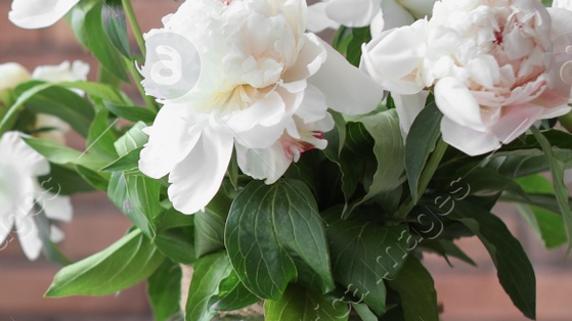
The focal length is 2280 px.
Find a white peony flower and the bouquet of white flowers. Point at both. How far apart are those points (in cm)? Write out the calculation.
White peony flower: pixel (242, 88), depth ≈ 128.0 cm
Bouquet of white flowers: pixel (303, 130), depth ≈ 129.6 cm
Difference in the image plane ≈ 4.3 cm
Depth difference = 129.6 - 128.0 = 1.6 cm
Distance = √(difference in the image plane² + depth difference²) = √(4.3² + 1.6²) = 4.6 cm
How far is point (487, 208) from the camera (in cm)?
137.0
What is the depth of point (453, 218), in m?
1.363
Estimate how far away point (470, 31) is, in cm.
125.0
